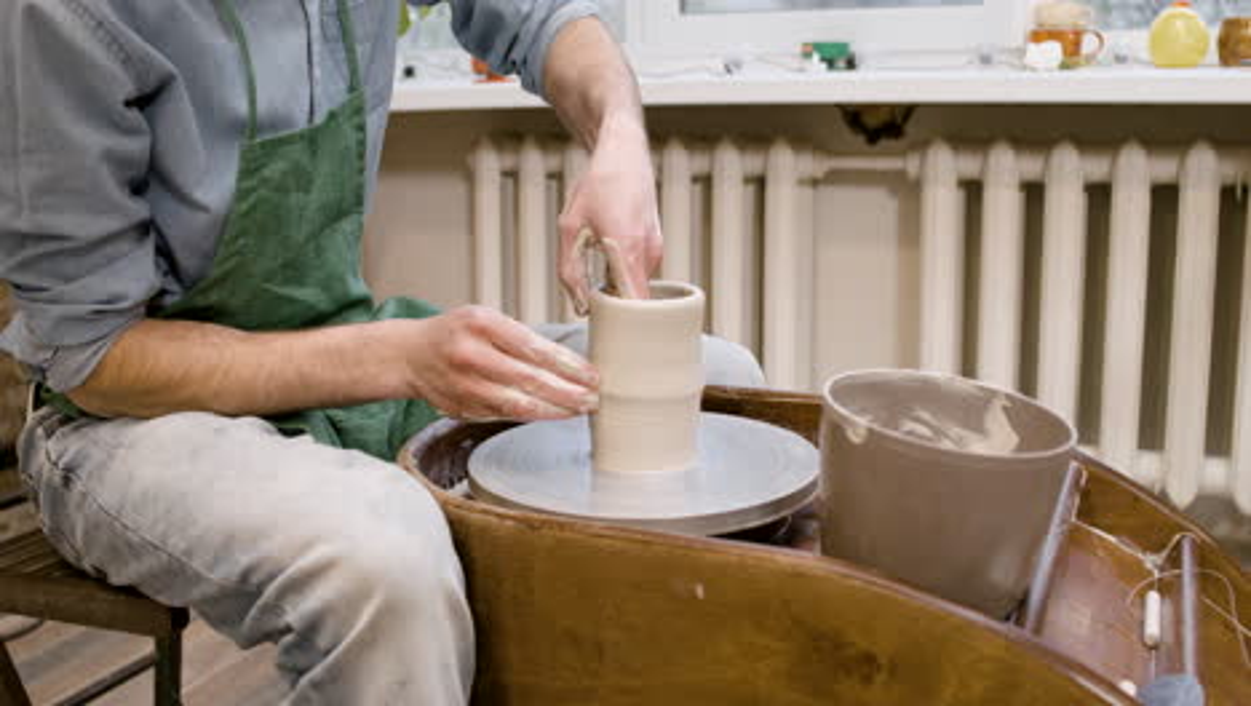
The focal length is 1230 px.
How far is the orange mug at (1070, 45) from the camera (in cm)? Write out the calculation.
Edge pixels: (1027, 42), (1104, 42)
Actual span ≈ 11.2 cm
Apparent span = 1104 − 1027 = 77 px
Depth = focal length × actual span ÷ apparent span = 1230 × 11.2 ÷ 77 = 178.9 cm
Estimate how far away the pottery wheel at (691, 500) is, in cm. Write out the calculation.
Edge pixels: (467, 474), (817, 474)
Actual span ≈ 24.3 cm
Apparent span = 817 − 467 = 350 px
Depth = focal length × actual span ÷ apparent span = 1230 × 24.3 ÷ 350 = 85.4 cm
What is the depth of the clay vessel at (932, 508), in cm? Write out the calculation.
Edge pixels: (818, 433), (1052, 520)
Actual span ≈ 14.4 cm
Apparent span = √((1052 − 818)² + (520 − 433)²) = 250 px
Depth = focal length × actual span ÷ apparent span = 1230 × 14.4 ÷ 250 = 70.8 cm
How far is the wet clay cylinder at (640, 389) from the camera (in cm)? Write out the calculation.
Edge pixels: (652, 281), (651, 473)
Actual span ≈ 13.2 cm
Apparent span = √((652 − 651)² + (473 − 281)²) = 192 px
Depth = focal length × actual span ÷ apparent span = 1230 × 13.2 ÷ 192 = 84.6 cm
